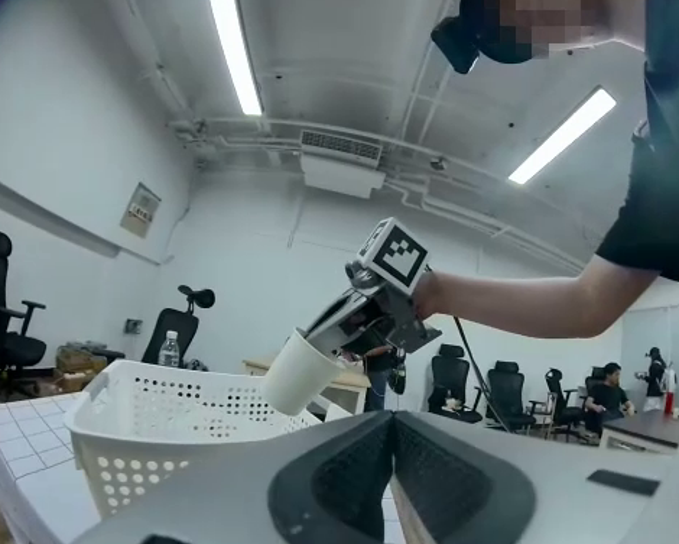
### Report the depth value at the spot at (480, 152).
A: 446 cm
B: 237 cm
B

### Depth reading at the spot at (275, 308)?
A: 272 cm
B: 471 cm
A

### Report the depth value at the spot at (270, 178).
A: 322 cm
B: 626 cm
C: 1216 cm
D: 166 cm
A

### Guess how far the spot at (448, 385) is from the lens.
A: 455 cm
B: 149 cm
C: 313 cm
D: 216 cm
D

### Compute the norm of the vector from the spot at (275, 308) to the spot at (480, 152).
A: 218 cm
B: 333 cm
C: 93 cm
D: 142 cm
B

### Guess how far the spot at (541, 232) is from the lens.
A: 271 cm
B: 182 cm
A

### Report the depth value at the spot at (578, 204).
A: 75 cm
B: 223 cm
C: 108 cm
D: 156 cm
B

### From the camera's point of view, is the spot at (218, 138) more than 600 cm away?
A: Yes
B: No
B

